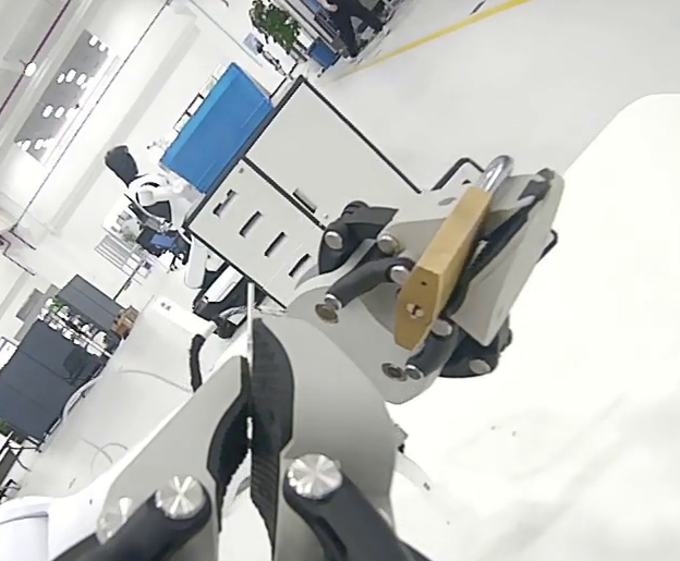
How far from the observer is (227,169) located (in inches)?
81.46

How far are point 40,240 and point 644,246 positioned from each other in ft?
22.935

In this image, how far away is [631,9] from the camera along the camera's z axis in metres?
2.659

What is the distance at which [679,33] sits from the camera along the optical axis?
7.402 ft

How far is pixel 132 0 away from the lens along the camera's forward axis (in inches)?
245.17

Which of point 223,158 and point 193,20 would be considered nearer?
point 223,158

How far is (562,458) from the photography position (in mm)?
402

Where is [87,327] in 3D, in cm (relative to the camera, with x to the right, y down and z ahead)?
(-248.3, 44.5, 490.9)

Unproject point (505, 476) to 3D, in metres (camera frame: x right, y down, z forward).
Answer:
(0.130, 0.154, 0.428)

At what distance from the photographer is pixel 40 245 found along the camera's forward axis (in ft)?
20.211

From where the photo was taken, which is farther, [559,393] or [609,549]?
[559,393]

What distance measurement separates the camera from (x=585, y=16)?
2984 millimetres

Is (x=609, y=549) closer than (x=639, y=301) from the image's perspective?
Yes

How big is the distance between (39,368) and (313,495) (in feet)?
17.002

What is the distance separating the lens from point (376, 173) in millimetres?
2221

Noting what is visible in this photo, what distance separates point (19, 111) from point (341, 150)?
568.9 cm

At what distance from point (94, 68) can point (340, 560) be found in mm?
7311

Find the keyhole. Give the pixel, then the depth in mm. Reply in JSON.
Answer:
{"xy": [414, 313], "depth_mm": 174}
